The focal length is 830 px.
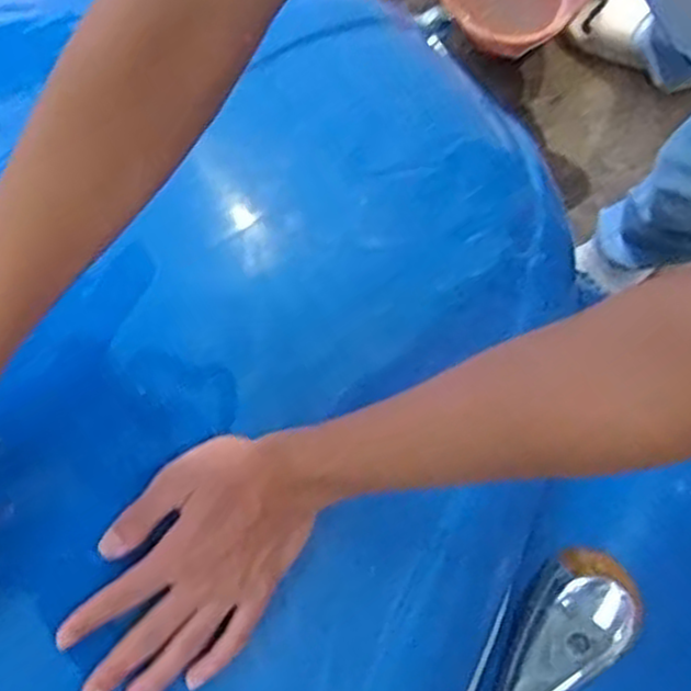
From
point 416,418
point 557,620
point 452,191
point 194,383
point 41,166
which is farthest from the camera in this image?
point 452,191

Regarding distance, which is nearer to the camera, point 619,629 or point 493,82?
point 619,629

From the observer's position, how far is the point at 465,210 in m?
0.70

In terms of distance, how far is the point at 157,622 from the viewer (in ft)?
1.63

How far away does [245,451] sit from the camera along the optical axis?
0.52m

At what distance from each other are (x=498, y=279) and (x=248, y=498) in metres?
0.30

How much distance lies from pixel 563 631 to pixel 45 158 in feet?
1.60

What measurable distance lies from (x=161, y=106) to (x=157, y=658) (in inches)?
12.64

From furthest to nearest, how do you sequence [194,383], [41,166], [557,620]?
[557,620], [194,383], [41,166]

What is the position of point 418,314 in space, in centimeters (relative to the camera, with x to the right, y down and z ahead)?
(5.6, -2.4, 63.6)

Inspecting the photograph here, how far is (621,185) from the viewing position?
1423 millimetres

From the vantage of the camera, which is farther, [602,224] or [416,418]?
[602,224]

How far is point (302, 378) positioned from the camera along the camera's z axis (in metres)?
0.58

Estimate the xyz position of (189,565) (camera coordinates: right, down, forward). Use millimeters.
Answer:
(-94, 132, 500)

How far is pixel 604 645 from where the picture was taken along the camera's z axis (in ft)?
2.08

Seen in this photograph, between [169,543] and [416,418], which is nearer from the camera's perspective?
[416,418]

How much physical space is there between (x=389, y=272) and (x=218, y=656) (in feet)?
0.98

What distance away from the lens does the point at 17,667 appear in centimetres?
48.9

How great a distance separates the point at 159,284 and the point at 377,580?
24.8cm

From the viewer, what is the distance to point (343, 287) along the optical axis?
624 mm

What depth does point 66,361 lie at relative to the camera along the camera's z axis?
1.754 ft

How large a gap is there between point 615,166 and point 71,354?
1.16m

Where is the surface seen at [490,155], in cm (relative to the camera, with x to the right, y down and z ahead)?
(13.4, -17.5, 75.9)
